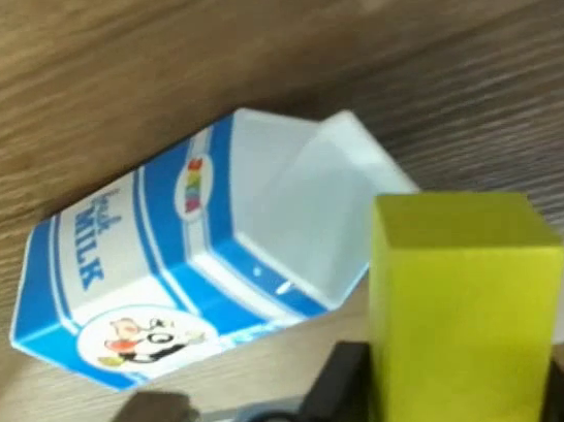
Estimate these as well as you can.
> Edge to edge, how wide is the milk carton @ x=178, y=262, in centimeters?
5
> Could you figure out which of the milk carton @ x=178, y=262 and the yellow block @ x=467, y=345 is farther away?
milk carton
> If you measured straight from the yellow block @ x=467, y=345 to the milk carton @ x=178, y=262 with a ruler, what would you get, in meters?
0.07
